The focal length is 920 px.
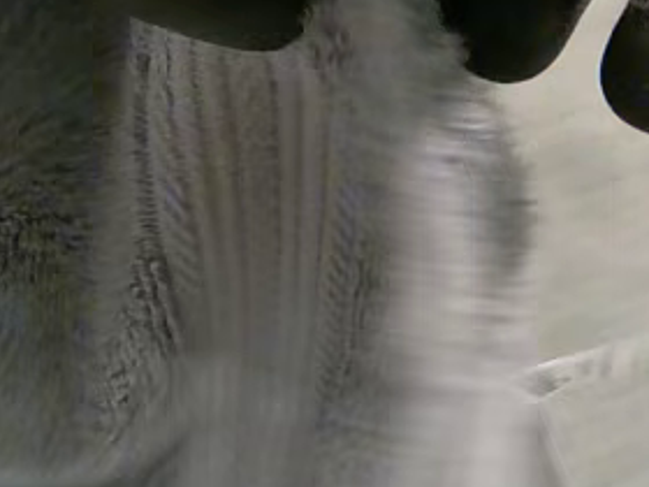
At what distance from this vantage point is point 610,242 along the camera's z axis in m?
0.542

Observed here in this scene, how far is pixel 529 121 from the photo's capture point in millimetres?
549

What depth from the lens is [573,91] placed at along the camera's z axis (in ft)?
1.795

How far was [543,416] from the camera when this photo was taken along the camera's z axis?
535mm

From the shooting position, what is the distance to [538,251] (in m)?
0.546

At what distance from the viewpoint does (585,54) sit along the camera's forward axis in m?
0.547
